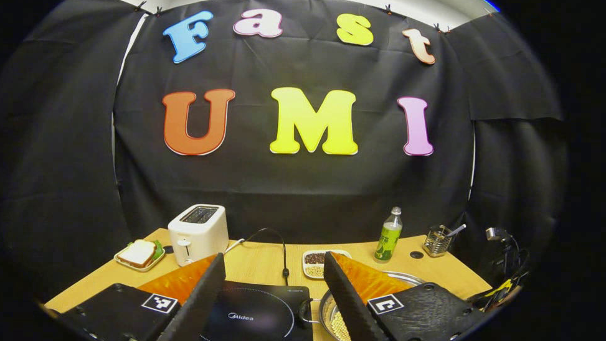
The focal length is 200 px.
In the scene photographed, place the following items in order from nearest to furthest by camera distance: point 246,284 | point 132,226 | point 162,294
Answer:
point 162,294
point 246,284
point 132,226

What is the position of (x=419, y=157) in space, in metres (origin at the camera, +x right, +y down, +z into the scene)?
(0.500, -0.061, 0.746)

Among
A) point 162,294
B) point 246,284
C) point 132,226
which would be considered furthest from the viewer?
point 132,226

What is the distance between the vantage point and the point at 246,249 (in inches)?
23.13

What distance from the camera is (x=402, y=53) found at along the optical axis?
72.6 centimetres

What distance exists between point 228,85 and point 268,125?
0.825 ft

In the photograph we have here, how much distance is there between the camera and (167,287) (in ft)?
0.244

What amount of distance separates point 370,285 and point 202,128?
0.781 meters

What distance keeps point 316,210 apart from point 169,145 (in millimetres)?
659

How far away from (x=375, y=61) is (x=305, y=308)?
1.022m

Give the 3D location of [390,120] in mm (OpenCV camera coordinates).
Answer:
(363, -231, 742)

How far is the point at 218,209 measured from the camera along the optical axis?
559 mm

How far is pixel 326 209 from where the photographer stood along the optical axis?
0.747 meters

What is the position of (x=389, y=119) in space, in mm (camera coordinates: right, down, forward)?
(361, -233, 742)

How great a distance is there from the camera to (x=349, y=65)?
2.399 ft

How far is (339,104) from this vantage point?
74.2 cm

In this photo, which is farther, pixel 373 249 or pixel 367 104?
pixel 367 104

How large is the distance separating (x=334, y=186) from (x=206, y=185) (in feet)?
1.628

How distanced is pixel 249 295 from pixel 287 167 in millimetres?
519

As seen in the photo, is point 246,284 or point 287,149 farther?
point 287,149

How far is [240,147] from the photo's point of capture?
2.346 feet

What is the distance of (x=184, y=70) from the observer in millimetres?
628
